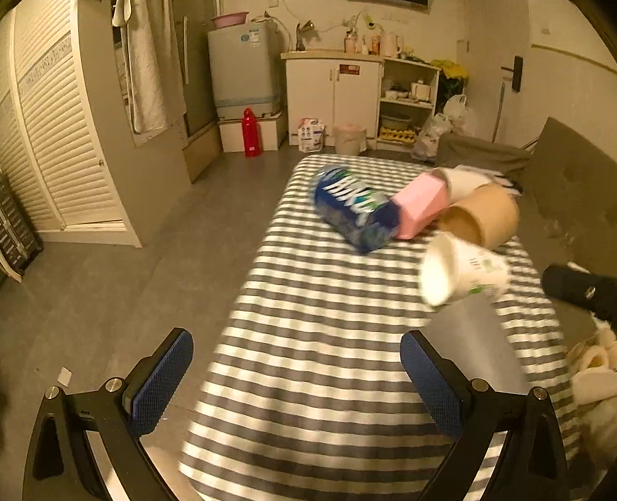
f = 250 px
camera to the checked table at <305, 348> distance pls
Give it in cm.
20.4 centimeters
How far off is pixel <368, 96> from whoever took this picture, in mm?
1652 millimeters
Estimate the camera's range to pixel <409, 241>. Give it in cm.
31.0 centimeters
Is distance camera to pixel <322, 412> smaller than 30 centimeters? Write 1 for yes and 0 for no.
1
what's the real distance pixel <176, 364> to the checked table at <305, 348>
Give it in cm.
13.5 centimeters
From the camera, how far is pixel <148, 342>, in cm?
71.5 centimeters
